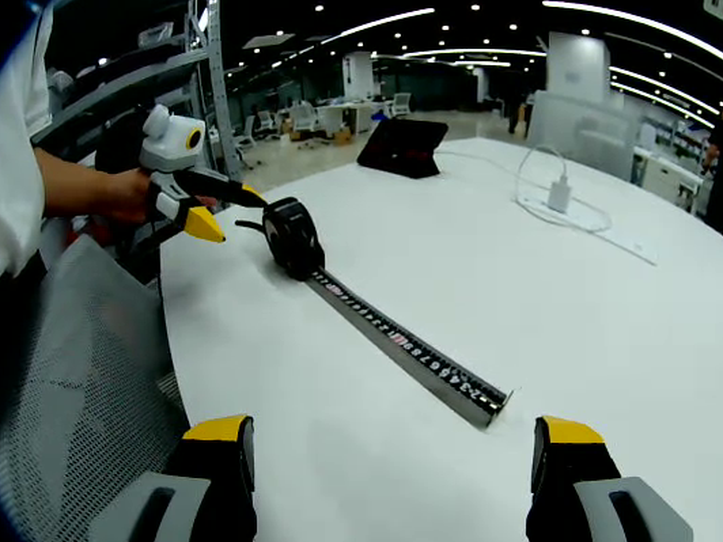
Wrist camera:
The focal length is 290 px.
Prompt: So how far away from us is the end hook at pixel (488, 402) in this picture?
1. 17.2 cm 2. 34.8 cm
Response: 1

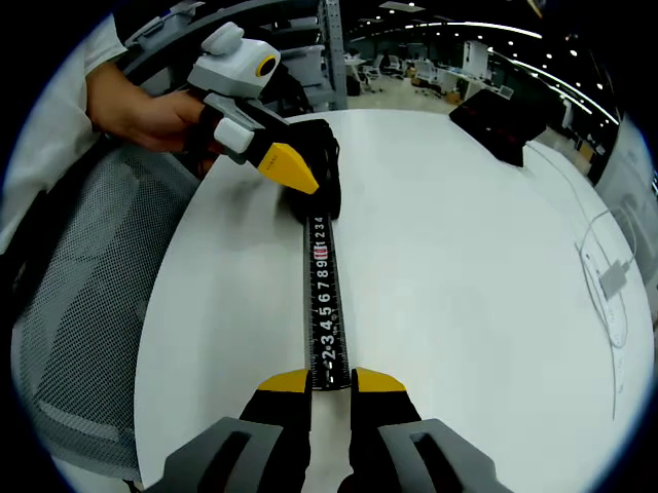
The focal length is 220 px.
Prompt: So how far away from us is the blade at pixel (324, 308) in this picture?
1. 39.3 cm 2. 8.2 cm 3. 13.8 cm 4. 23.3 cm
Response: 3

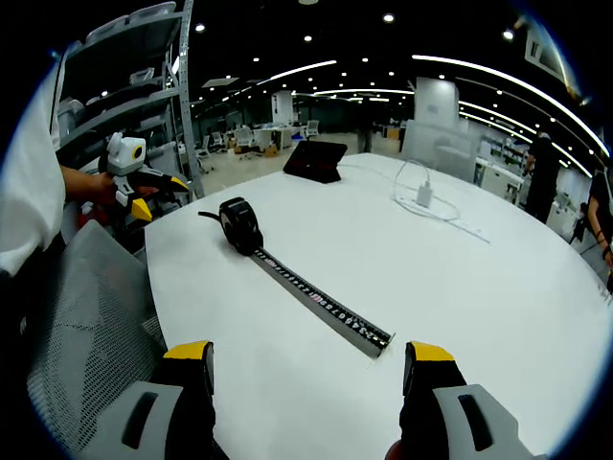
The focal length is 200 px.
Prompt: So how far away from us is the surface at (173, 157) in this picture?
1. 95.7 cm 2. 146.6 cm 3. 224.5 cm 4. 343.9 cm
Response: 1

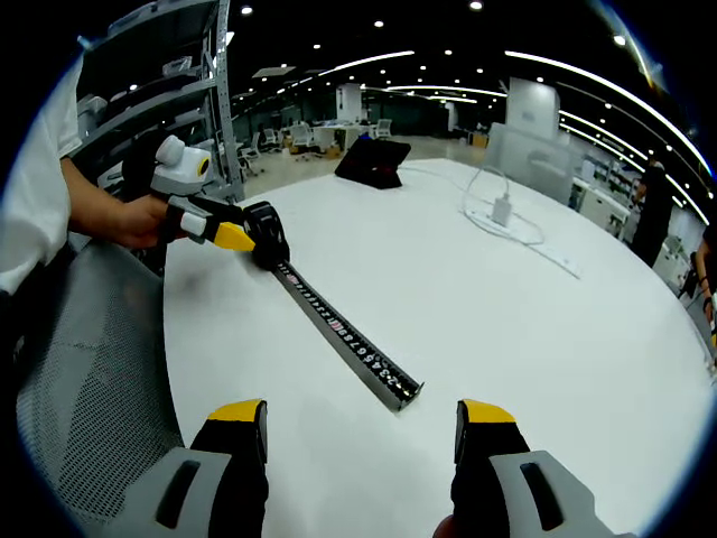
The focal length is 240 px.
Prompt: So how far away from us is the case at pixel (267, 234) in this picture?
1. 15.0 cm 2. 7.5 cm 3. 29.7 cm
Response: 3

